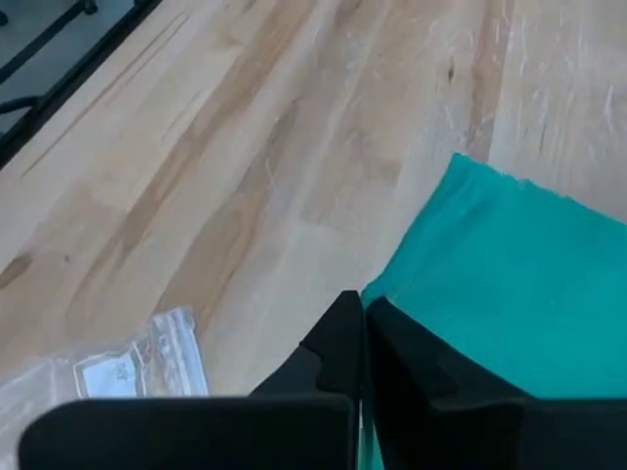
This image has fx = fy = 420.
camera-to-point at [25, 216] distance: 0.234 meters
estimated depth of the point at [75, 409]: 0.036 meters
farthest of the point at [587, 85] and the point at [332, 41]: The point at [332, 41]
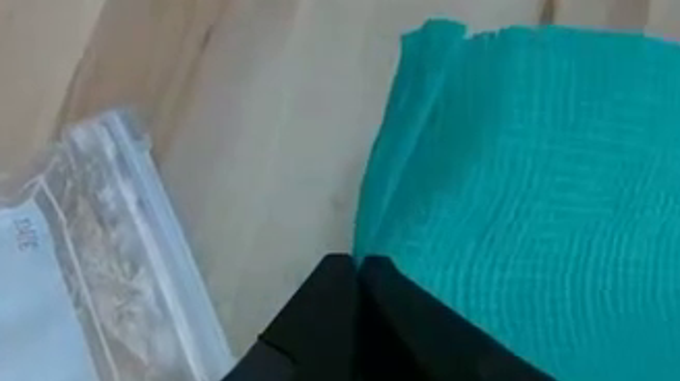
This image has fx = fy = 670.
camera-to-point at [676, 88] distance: 0.151 meters
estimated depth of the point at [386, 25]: 0.167 meters
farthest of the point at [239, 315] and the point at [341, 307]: The point at [239, 315]
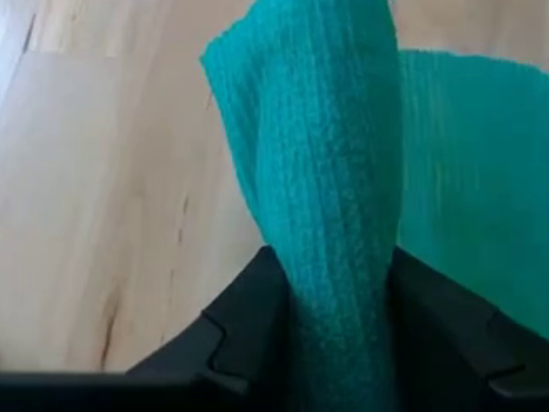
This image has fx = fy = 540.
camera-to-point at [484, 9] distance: 0.163 meters
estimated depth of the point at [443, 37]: 0.164 meters
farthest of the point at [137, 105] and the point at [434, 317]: The point at [137, 105]
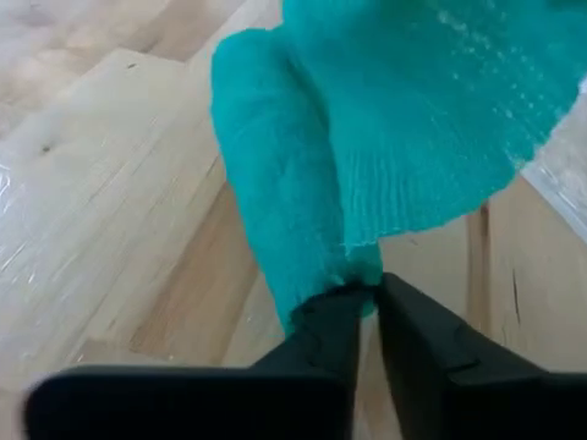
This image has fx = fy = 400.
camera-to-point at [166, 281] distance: 0.148 meters
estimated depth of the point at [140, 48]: 0.247 meters
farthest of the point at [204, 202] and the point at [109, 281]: The point at [204, 202]
